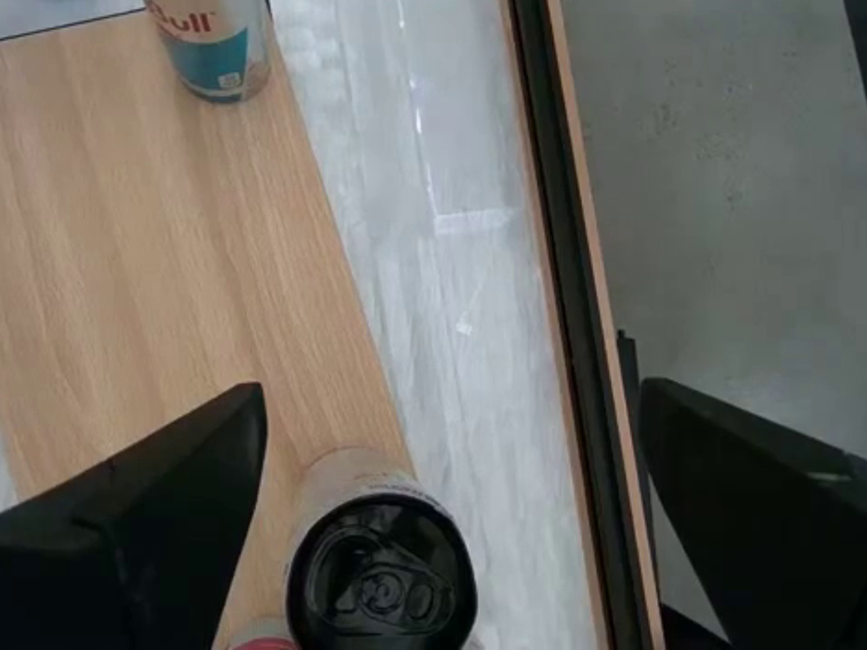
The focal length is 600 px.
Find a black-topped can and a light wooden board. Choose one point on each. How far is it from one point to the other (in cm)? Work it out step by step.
Black-topped can: pixel (382, 593), depth ~ 16.3 cm
Light wooden board: pixel (156, 278), depth ~ 32.2 cm
Gap in the image plane ~ 15.6 cm
Depth gap = 32.2 - 16.3 = 15.9 cm
Distance = sqrt(gap in the image plane**2 + depth gap**2) = sqrt(15.6**2 + 15.9**2) = 22.3 cm
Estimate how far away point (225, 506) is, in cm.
8.6
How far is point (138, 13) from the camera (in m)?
0.336
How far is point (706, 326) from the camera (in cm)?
130.7
